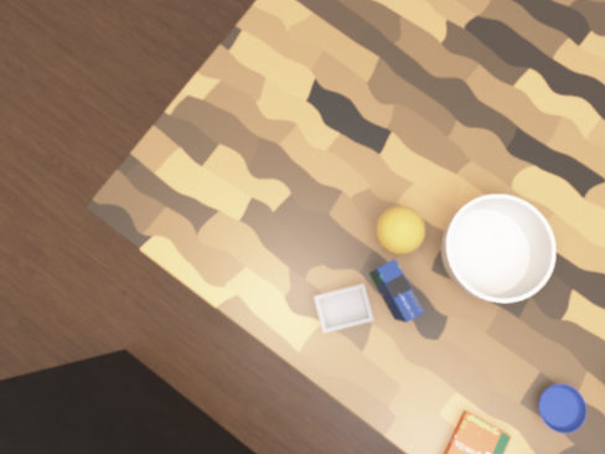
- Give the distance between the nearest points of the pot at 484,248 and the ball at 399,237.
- Approx. 1.0 inches.
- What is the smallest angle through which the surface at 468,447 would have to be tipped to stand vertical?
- Approx. 90°.
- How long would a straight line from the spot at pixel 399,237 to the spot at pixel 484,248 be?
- Approx. 5.6 inches.
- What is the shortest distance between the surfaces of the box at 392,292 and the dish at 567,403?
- Approx. 8.0 inches.
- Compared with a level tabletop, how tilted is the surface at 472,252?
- Approx. 0°.
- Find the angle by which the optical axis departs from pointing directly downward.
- Approx. 9°.
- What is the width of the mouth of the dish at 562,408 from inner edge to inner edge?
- Approx. 2.4 inches.
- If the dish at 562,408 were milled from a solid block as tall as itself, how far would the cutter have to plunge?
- Approx. 0.4 inches.
